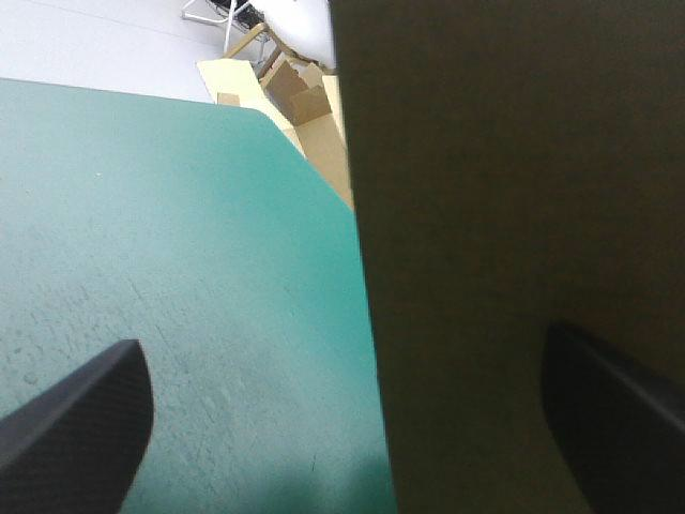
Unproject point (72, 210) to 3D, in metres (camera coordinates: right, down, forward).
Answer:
(-0.264, -0.020, 0.530)

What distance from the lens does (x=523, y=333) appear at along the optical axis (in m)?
0.122

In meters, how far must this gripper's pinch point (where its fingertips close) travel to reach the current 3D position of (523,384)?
0.044

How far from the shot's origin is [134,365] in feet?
0.363

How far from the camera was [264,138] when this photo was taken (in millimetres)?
977

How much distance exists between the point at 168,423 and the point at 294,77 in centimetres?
114.4

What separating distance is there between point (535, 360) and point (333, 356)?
0.530 meters

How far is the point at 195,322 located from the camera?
52.8 cm

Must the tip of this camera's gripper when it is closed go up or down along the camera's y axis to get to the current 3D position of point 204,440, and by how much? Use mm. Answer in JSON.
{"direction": "down", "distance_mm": 142}

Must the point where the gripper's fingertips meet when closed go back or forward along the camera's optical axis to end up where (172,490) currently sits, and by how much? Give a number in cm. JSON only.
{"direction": "forward", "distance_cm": 27.4}

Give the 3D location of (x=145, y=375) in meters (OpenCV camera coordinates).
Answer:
(-0.043, 0.032, 0.117)

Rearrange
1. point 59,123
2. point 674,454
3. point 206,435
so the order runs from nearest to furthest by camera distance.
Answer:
point 674,454
point 206,435
point 59,123

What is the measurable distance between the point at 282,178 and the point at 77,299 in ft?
1.595

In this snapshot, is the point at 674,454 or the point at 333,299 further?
the point at 333,299

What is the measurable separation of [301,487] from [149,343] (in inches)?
7.31

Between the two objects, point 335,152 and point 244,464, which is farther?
point 335,152

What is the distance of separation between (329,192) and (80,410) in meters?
0.910

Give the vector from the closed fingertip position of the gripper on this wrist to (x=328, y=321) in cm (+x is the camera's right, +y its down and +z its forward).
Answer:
(-1.5, 8.6, 56.3)

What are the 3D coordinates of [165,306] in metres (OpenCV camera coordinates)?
(-0.169, 0.074, 0.518)

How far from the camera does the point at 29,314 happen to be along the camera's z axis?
421 mm

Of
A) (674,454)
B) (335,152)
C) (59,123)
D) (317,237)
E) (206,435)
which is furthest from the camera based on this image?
(335,152)

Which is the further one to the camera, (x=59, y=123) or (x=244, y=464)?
(x=59, y=123)

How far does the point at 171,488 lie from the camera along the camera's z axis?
0.394 meters

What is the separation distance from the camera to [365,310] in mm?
768

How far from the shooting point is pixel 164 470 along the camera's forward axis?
40.1 cm

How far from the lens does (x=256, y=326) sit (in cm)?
58.5

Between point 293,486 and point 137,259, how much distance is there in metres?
0.265
